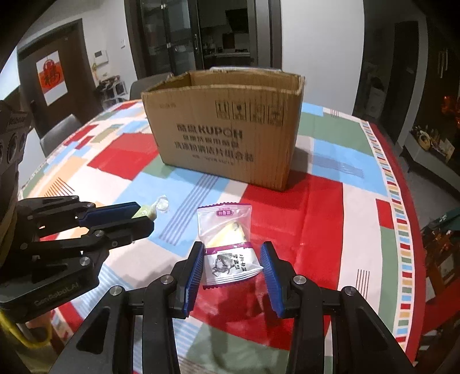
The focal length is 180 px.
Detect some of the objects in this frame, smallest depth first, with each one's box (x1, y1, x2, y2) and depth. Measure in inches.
- brown cardboard box: [142, 68, 304, 190], 7.9 in
- gray chair: [129, 72, 171, 100], 31.1 in

